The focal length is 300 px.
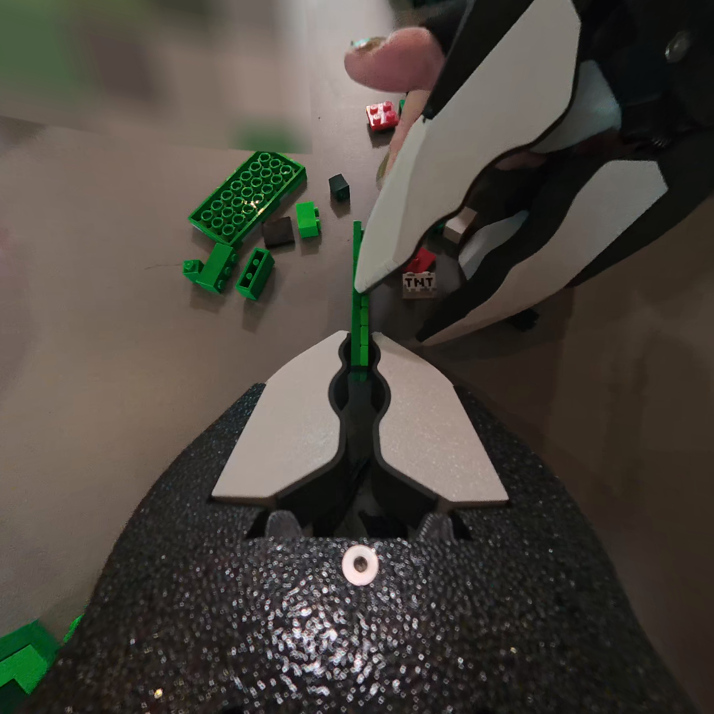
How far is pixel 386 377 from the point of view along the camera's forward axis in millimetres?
99

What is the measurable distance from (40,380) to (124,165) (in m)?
0.135

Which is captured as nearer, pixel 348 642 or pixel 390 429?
pixel 348 642

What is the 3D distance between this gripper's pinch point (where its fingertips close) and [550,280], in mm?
80

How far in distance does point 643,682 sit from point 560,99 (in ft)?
0.414

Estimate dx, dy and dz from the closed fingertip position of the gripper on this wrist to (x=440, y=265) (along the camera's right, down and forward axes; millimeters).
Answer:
(43, -39, 13)

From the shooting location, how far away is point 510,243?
0.114 metres

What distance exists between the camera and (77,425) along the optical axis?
143 millimetres

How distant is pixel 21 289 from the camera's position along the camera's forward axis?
16.4 centimetres

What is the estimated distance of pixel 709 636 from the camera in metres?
0.111

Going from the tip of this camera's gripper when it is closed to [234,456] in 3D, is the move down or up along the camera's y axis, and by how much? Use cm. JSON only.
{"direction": "down", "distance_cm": 3.3}

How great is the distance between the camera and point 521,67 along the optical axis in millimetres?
80

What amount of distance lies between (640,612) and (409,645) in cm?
13.6

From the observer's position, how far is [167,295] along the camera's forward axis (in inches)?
6.28

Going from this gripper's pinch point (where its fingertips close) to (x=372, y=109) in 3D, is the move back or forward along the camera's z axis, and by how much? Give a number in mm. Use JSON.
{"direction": "forward", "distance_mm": 33}

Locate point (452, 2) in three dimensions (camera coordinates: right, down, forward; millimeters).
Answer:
(67, -248, 210)

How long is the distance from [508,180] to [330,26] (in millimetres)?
174

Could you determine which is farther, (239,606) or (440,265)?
(440,265)

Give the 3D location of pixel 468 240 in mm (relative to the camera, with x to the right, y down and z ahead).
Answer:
(59, -61, 159)

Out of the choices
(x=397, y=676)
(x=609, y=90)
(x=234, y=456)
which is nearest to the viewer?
(x=397, y=676)

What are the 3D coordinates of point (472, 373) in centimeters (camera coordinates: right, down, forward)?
(5.4, 0.8, 14.1)

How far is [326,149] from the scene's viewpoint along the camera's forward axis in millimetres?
181

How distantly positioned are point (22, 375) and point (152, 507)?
15.6 cm

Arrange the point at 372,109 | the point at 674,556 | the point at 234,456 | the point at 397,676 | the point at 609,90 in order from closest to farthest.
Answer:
the point at 397,676 < the point at 234,456 < the point at 609,90 < the point at 674,556 < the point at 372,109

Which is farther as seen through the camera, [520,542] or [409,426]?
[409,426]

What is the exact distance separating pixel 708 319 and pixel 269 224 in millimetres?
223

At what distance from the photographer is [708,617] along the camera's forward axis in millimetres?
112
